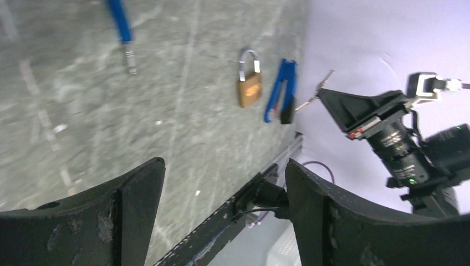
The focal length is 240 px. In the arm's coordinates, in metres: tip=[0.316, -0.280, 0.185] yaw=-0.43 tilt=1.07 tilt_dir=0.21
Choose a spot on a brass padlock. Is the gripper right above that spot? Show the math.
Brass padlock: pixel (250, 81)
Where the gripper would land: (90, 118)
Gap right in the image ≈ 0.274 m
Gap up in the image ≈ 0.011 m
Image right, in the arm's axes = (cos(yaw), sin(yaw)) = (cos(-0.43), sin(-0.43)) = (0.909, -0.417)
Image up, in the arm's axes = (-sin(yaw), cos(yaw)) = (0.417, 0.909)
Move = gap right * image right + gap up * image up = 0.274 * (0.909, -0.417) + 0.011 * (0.417, 0.909) = (0.254, -0.104) m
Goal = tip + move = (0.316, -0.280) + (0.254, -0.104) = (0.570, -0.384) m
Length of the move = sqrt(0.254^2 + (-0.104)^2) = 0.274 m
Lined up (within 0.02 m)? 0.274 >= 0.02, so no
